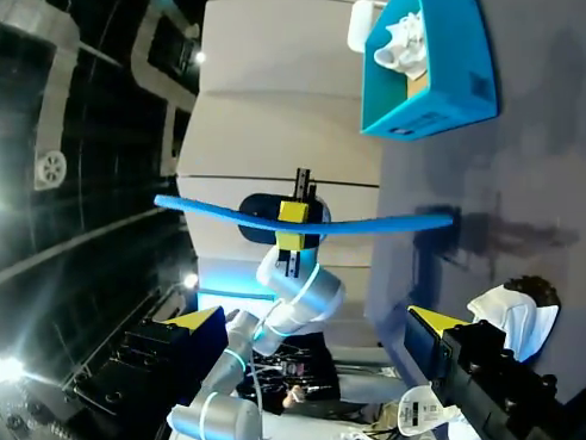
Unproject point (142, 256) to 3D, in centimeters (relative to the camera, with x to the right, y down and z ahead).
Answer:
(-281.1, 67.4, 401.9)

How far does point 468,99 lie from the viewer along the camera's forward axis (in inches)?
10.76

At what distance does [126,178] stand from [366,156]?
12.618ft

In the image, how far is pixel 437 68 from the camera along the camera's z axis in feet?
0.868

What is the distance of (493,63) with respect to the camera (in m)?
0.256

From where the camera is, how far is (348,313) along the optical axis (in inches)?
82.45

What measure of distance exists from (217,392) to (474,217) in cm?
60.3

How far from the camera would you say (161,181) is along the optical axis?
4347 millimetres

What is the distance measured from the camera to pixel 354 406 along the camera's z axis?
7.790 feet

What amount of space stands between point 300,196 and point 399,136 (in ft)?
1.377

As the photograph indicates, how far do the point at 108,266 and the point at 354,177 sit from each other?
394.8cm

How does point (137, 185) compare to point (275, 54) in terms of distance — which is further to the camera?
point (137, 185)

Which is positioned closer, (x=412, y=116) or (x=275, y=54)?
(x=412, y=116)

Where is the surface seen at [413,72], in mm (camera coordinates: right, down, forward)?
(300, -382, 506)

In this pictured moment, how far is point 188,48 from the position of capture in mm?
3911

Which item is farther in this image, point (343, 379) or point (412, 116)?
point (343, 379)

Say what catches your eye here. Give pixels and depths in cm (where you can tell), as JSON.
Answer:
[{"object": "shoe", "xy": [509, 321], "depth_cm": 17.3}, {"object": "insole", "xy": [360, 224]}]

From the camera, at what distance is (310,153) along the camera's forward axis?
1.660 m
